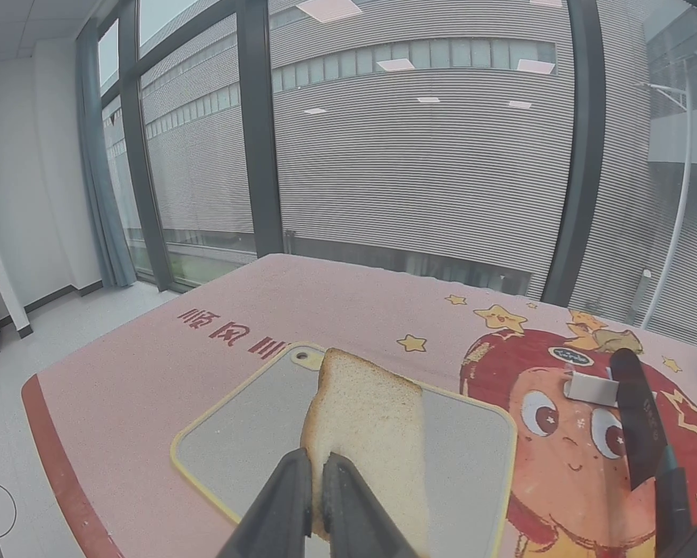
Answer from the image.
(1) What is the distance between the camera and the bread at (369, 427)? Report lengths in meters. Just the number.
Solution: 0.100
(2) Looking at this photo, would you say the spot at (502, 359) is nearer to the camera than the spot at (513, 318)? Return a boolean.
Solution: True
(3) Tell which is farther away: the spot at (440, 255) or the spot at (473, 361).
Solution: spot at (440, 255)
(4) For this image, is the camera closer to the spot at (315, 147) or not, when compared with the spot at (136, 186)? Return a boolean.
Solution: True
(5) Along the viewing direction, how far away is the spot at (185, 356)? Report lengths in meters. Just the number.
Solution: 0.307
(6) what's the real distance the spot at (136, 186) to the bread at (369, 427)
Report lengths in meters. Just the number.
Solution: 2.755
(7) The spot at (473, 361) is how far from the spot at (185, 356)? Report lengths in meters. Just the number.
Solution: 0.358
